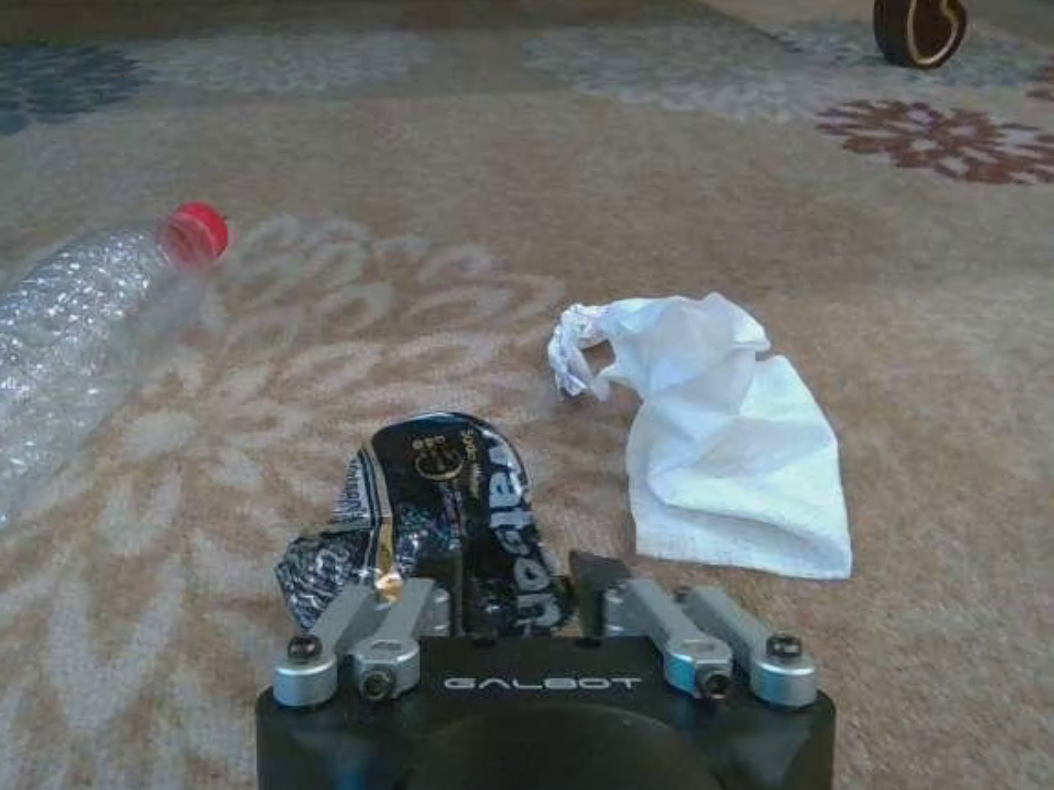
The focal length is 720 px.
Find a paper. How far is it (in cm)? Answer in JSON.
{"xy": [734, 442], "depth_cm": 28.7}
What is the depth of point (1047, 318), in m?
0.400
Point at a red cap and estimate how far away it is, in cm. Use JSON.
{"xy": [195, 217], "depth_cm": 37.5}
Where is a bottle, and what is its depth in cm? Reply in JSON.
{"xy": [17, 387], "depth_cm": 26.4}
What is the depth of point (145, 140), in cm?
59.5
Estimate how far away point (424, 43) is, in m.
0.866
